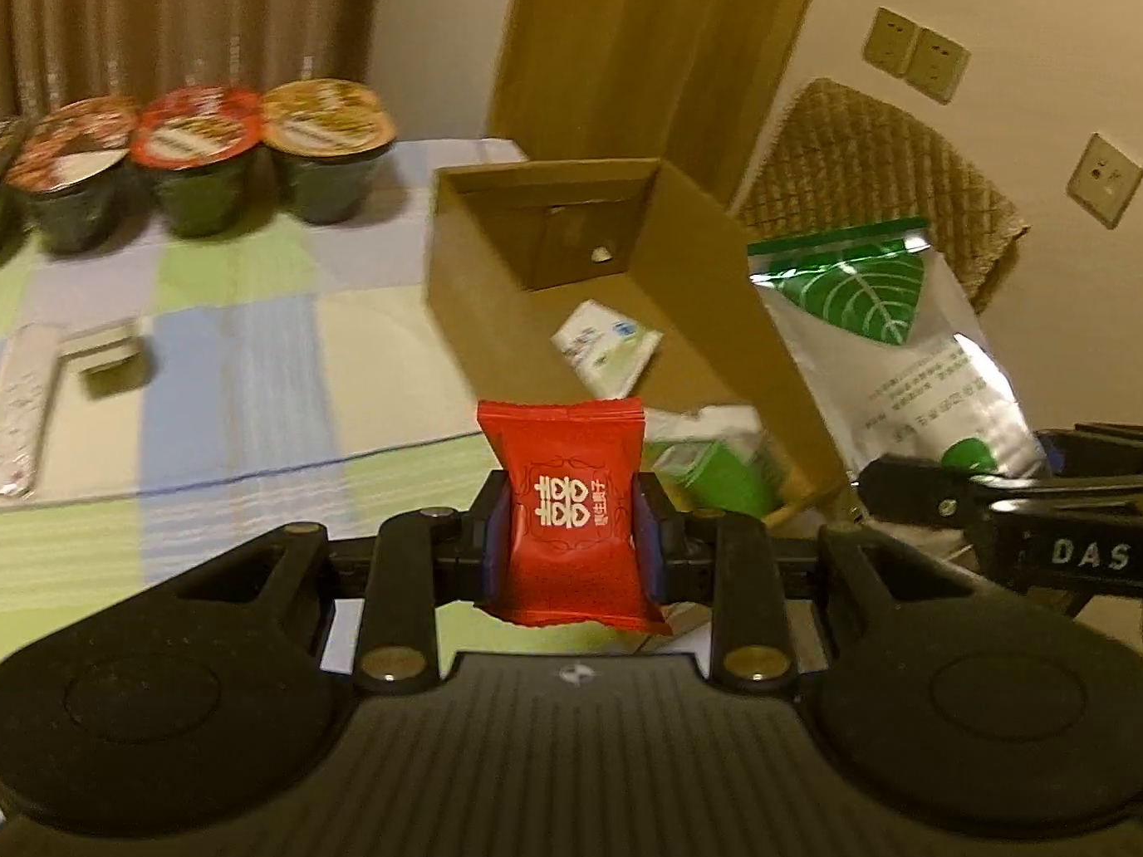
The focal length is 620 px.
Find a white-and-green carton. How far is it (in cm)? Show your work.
Location: (605, 347)
Opposite edges: (561, 325), (641, 373)
Span in the image = sqrt((641 - 561)**2 + (373 - 325)**2) = 93 px
Physical span ~ 7.4 cm
Depth = focal length * physical span / span in the image = 620 * 7.4 / 93 = 49.3 cm
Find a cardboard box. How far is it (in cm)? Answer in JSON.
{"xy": [506, 272], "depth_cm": 35.4}
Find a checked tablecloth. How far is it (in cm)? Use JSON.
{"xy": [198, 389], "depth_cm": 38.6}
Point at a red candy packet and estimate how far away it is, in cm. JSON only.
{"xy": [568, 513], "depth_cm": 14.3}
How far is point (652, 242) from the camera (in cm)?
57.1
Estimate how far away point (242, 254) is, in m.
0.506
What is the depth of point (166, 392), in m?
0.374
